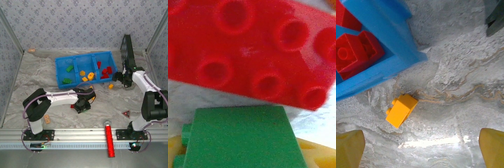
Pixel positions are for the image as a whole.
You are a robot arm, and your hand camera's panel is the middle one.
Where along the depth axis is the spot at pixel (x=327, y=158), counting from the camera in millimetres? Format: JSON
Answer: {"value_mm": 74}
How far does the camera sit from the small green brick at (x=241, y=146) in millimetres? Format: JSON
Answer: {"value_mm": 69}
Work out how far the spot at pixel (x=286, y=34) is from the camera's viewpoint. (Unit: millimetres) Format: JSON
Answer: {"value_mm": 55}
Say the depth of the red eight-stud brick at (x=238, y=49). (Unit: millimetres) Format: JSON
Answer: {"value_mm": 55}
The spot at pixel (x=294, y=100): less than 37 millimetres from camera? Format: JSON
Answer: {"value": false}
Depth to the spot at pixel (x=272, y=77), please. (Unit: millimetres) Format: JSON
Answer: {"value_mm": 62}
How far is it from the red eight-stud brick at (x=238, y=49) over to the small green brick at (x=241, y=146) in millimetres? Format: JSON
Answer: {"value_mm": 34}
